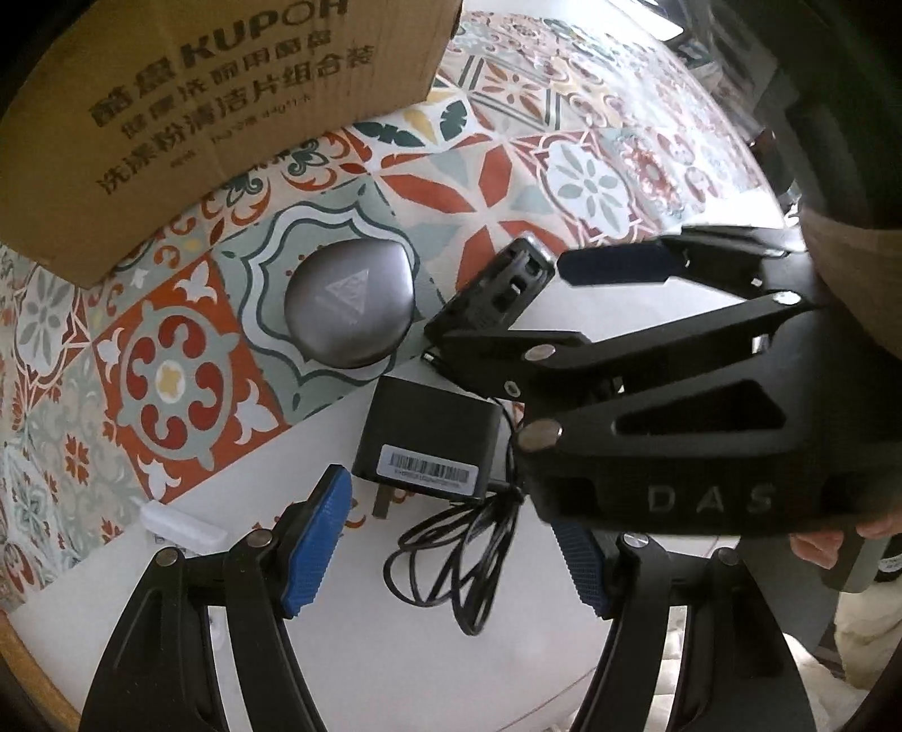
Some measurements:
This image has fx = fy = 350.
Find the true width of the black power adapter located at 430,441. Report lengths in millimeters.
52
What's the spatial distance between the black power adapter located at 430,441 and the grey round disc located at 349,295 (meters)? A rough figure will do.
0.06
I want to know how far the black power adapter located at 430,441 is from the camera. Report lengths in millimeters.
132
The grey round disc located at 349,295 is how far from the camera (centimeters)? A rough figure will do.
13
